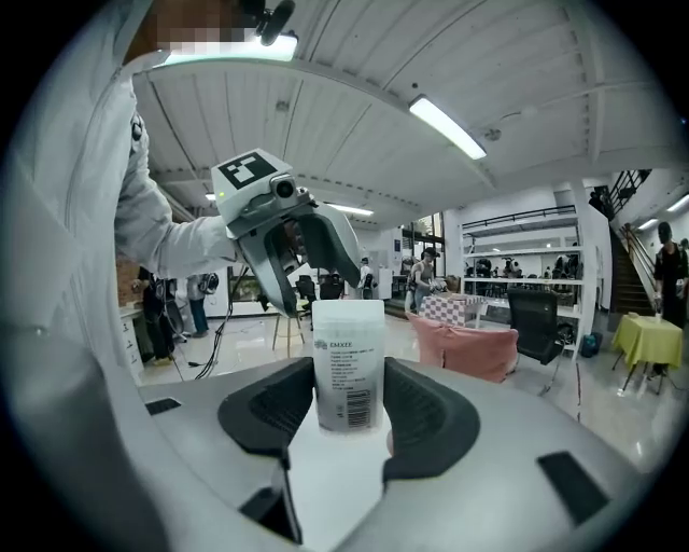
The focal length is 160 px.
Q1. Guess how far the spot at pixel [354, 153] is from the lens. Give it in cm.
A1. Approx. 225.7 centimetres

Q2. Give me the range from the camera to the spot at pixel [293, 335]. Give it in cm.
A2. Approx. 313.2 centimetres

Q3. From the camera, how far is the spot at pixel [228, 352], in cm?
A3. Approx. 237.4 centimetres

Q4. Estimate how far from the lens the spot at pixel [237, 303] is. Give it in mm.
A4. Approx. 4498 millimetres

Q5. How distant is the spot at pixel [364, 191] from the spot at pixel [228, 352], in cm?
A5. Approx. 429.5 centimetres

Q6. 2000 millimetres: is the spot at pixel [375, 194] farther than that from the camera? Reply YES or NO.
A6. YES

